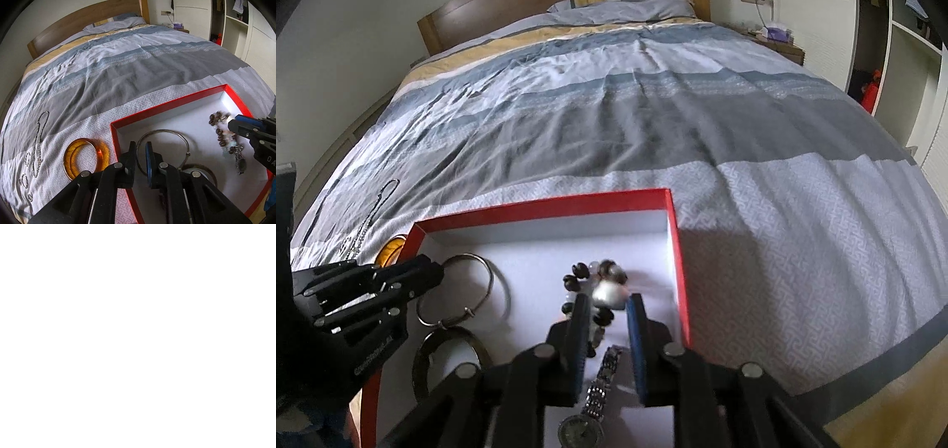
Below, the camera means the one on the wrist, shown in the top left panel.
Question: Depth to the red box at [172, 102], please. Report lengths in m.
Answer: 0.131

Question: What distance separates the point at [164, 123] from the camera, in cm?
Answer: 15.2

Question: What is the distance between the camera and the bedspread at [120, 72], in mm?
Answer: 250

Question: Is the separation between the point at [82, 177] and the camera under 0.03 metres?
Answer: Nope

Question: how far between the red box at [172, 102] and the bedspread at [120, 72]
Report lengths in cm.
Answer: 17.7

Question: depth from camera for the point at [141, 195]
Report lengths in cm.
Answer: 10.2

